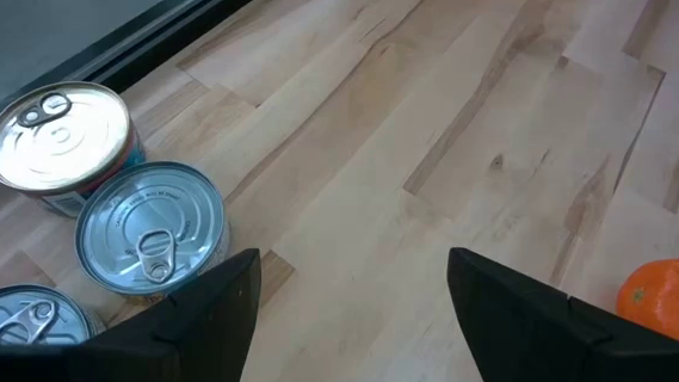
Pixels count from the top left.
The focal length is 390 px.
The side-to-side move that centers the gripper on the orange at [659, 294] is 0.176 m to the right.
To be aimed dead at the orange at [659, 294], I should move in my camera view down.
Measured along the approach axis, the fingertips are short of the orange at [659, 294] by 0.084 m.
